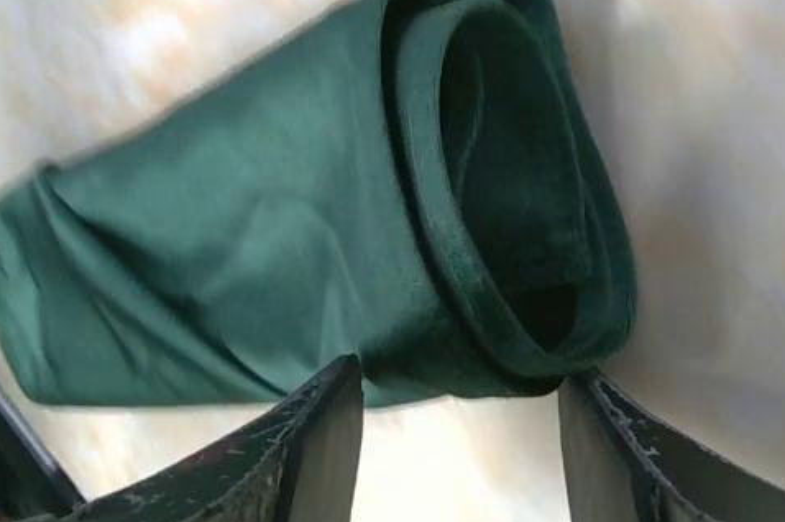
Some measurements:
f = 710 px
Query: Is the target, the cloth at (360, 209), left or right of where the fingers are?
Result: Left
